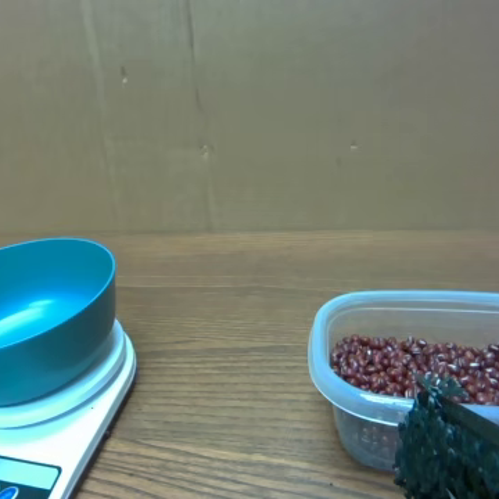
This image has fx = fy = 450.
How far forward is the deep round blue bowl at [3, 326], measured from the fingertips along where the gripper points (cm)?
Close to 26.5 centimeters.

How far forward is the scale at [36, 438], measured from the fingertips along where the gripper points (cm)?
Close to 15.3 centimeters.

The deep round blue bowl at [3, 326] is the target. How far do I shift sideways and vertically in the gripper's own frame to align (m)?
You'd move 0.172 meters to the left and 0.161 meters down.

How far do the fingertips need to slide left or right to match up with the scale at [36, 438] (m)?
Close to 0.108 meters to the left.

